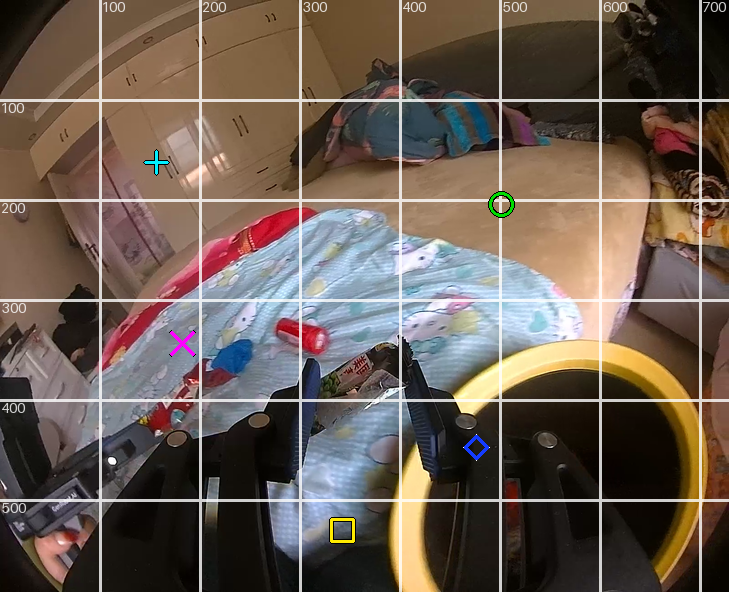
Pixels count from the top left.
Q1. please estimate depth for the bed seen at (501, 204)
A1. The camera is 50.6 cm from the bed seen at (501, 204).

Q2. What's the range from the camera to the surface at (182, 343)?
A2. Its depth is about 45.4 cm.

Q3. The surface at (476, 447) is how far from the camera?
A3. The depth is 6.3 cm.

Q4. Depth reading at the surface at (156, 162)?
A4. Estimated at 187.1 cm.

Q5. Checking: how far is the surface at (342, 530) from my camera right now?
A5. I'd estimate 18.9 cm.

